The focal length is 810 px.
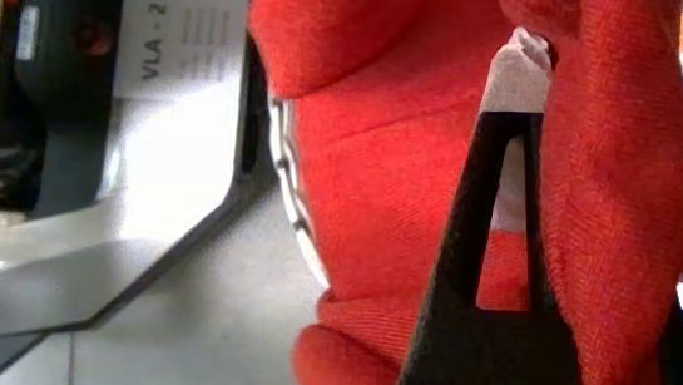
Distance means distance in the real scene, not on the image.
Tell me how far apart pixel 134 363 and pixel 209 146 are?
365mm

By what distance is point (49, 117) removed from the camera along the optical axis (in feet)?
2.26

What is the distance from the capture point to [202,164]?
66.9 cm

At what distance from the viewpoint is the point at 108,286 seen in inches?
27.07

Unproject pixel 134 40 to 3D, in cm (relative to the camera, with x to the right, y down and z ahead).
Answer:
(-16.0, -12.2, 67.8)

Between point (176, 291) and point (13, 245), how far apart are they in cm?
27.3

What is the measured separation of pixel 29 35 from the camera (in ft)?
2.29

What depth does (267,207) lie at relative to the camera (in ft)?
3.04

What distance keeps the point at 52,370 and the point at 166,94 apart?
0.42 m

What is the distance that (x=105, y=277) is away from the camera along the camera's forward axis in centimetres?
68.6

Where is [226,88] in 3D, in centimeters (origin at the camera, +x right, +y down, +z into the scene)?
(-8.7, -8.3, 66.5)

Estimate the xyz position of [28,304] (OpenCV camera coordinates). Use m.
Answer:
(-0.233, 0.082, 0.694)

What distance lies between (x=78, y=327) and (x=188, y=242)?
0.10 m

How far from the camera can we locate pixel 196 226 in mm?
678

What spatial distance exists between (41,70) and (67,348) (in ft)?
1.22

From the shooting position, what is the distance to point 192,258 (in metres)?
0.94

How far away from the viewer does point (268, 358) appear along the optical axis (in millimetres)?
923
